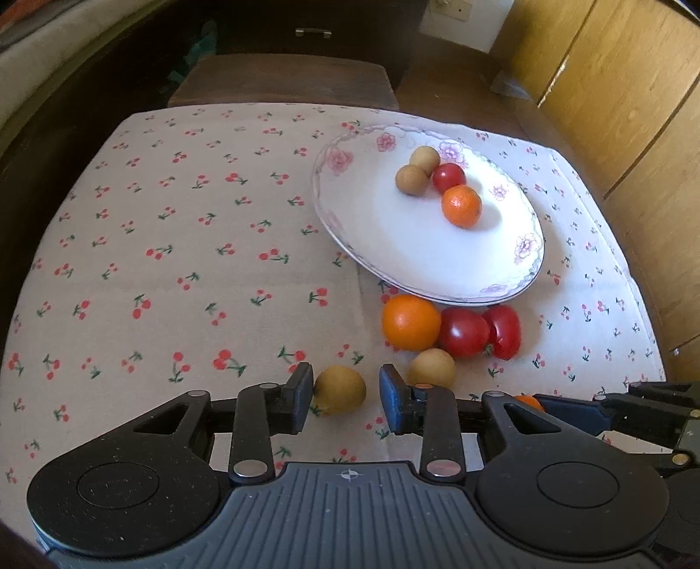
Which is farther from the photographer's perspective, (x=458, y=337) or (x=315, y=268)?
(x=315, y=268)

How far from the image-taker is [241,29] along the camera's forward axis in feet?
1.967

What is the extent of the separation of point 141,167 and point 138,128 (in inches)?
3.20

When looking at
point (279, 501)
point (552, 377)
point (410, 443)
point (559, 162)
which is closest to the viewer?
point (279, 501)

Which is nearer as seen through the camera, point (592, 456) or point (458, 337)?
point (592, 456)

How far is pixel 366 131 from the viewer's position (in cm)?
25.4

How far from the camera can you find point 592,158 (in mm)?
642

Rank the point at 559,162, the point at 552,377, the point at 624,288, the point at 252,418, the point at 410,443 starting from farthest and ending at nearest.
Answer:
the point at 559,162, the point at 624,288, the point at 552,377, the point at 410,443, the point at 252,418

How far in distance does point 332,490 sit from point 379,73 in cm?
48.5

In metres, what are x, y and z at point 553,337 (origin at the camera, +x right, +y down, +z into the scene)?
(0.161, 0.032, 0.221)

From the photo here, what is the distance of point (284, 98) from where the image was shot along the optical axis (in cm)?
31.4

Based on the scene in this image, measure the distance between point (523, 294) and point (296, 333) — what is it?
0.177 metres

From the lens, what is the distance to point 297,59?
37.0 centimetres

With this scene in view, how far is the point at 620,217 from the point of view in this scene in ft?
1.918

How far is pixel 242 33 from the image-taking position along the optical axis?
2.007 ft

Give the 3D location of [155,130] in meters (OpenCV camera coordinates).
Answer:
(-0.198, -0.170, 0.262)

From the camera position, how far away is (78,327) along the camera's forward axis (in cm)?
15.5

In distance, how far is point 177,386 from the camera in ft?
0.520

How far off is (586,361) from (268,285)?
10.00 inches

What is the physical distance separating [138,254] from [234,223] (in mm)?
72

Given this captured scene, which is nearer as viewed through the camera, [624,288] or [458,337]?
[458,337]

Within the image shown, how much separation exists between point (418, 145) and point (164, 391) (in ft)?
0.912

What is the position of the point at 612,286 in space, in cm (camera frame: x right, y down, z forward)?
(27.4, -1.1, 25.9)
